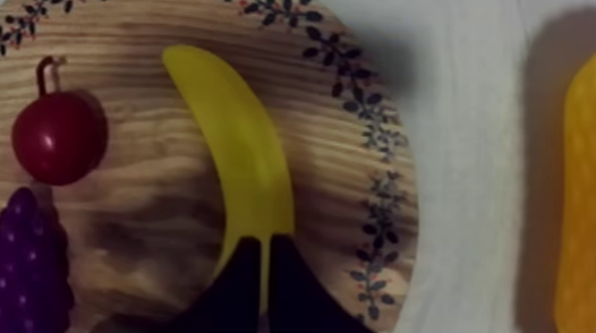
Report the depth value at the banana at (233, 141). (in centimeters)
19.9 cm
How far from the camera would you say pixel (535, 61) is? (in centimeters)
22.3 cm
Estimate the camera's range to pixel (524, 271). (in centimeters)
22.9 cm
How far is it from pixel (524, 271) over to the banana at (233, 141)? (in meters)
0.180 m
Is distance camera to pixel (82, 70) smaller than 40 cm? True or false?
true
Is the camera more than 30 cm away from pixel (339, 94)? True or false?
false
